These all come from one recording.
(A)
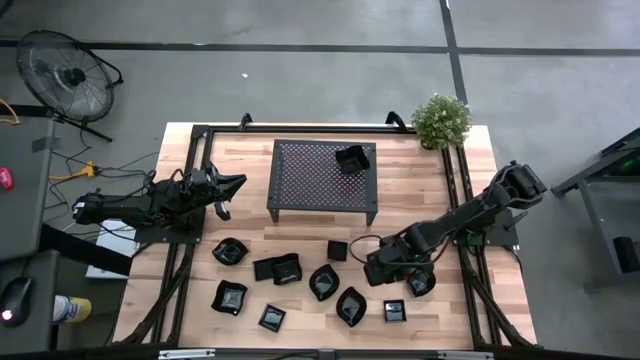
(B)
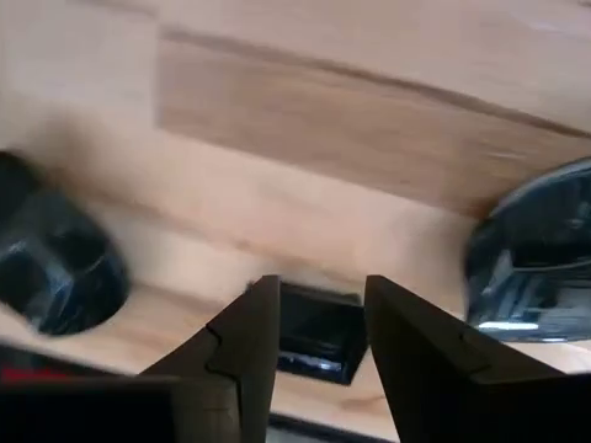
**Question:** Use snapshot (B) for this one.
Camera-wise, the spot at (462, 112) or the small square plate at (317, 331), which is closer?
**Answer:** spot at (462, 112)

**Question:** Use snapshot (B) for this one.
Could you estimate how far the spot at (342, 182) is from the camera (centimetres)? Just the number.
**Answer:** 15.9

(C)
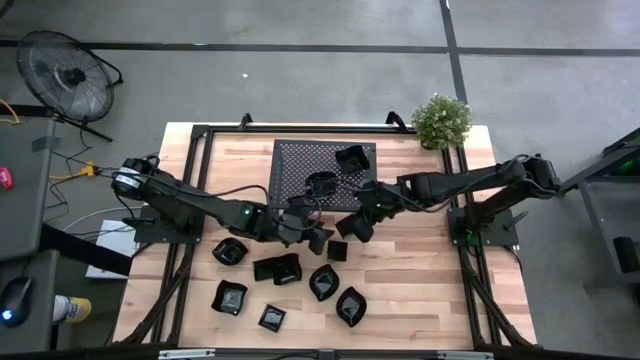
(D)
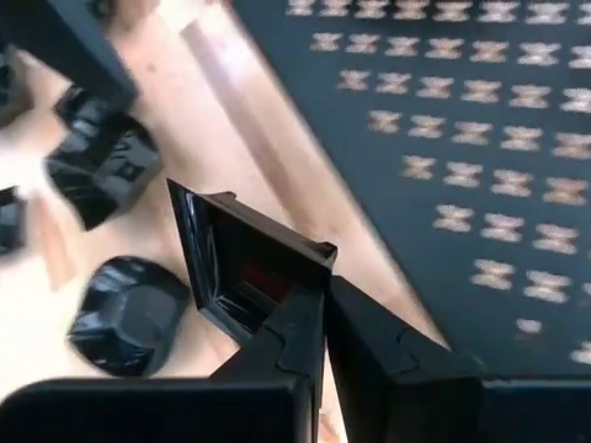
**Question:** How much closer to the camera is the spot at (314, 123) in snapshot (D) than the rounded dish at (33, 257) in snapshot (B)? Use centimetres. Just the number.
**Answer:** 5.2

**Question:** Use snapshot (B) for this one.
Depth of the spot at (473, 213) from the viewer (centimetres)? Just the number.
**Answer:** 16.0

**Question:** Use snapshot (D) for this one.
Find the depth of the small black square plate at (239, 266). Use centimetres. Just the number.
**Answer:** 12.5

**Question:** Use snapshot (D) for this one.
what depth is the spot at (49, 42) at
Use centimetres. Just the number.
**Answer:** 12.3

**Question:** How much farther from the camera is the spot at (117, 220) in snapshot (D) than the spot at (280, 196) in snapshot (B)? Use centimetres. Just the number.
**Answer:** 16.1

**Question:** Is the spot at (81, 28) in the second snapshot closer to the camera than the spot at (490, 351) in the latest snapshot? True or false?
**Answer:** False.

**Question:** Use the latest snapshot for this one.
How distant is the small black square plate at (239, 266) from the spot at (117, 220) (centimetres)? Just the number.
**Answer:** 24.1

